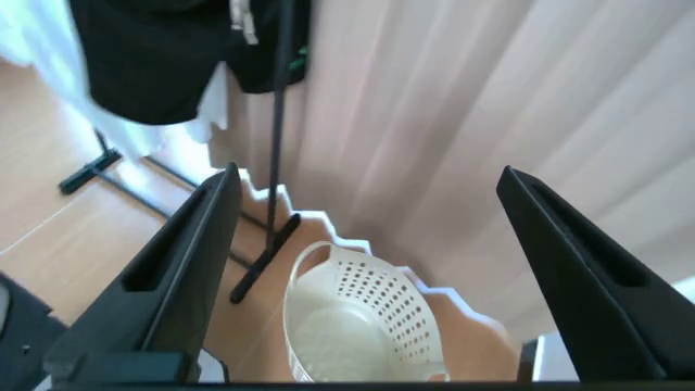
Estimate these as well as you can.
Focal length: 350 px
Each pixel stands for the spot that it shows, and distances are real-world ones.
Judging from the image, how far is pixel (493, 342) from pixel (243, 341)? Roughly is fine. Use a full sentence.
Between pixel (493, 342) and pixel (243, 341), the distance is 84 centimetres.

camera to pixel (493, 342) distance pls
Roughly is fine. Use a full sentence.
From the lens, pixel (493, 342) is about 120 centimetres away.

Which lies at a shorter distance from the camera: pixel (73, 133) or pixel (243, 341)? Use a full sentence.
Between pixel (73, 133) and pixel (243, 341), the one closer to the camera is pixel (243, 341).

